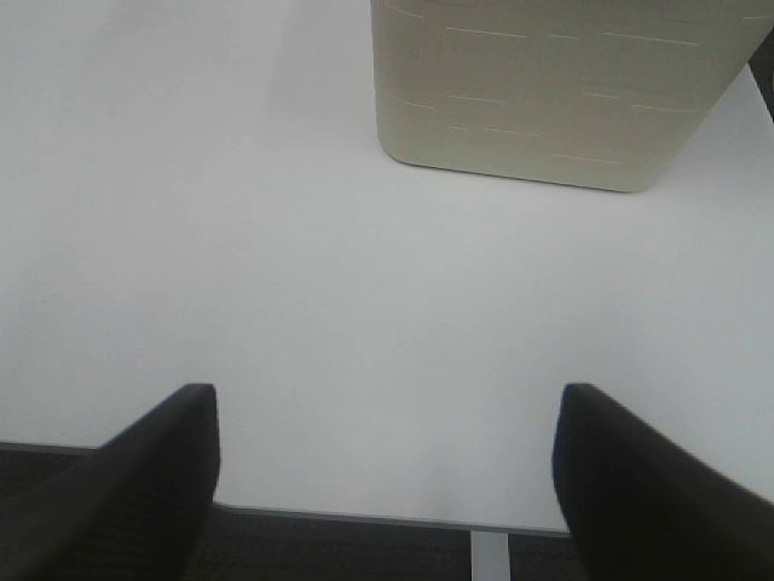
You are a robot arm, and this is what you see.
**Does reaching the beige basket located at (x=556, y=84) mean moving the hand left or right?**
Right

**Quick check: fingertips to the beige basket located at (x=556, y=84), along the approach axis, how far (millimeters)?**
~250 mm

